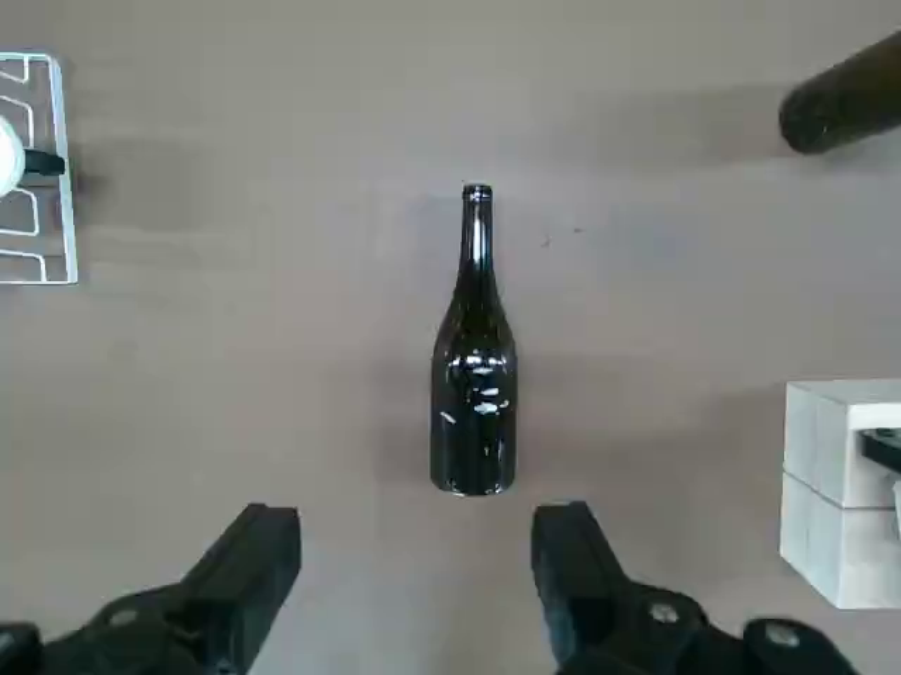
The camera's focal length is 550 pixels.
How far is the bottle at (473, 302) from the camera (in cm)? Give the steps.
Actual size ~ 29.5 cm
Opposite edges: (473, 184), (473, 495)
Apparent size = 495 - 184 = 311 px
Depth = focal length * actual size / apparent size = 550 * 29.5 / 311 = 52.2 cm
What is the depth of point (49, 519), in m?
0.62
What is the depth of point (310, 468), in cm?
60.2
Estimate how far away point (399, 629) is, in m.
0.63
